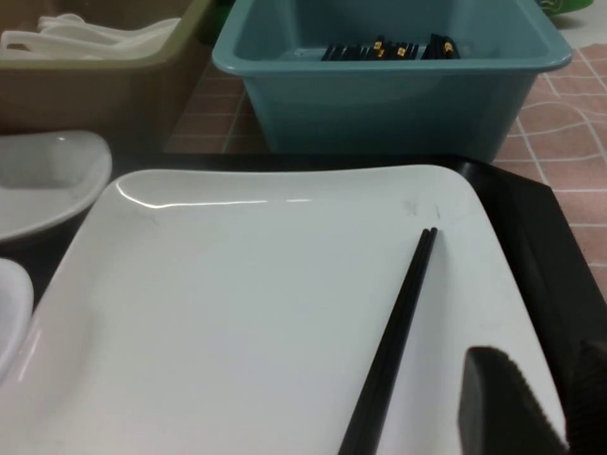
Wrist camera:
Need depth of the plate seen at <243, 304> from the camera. about 31.6 cm
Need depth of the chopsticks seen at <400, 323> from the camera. about 29.2 cm
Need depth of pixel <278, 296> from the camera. about 31.8 cm
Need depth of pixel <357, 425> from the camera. about 25.2 cm
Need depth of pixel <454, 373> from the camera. about 27.2 cm
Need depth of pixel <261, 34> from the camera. about 48.1 cm
